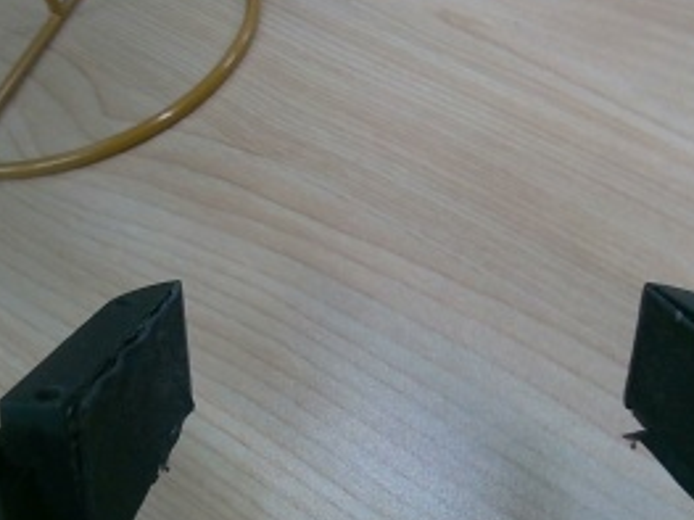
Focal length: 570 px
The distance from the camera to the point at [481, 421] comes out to 14.0 centimetres.
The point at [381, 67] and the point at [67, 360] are 16.4 centimetres apart.
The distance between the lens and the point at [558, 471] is 13.3 centimetres.
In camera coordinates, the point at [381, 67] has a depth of 20.6 centimetres.
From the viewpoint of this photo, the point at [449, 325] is 15.3 centimetres away.
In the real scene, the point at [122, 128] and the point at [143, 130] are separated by 1.1 centimetres, point to point.
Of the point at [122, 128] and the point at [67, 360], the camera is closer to the point at [67, 360].
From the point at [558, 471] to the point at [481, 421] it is 2.1 centimetres.
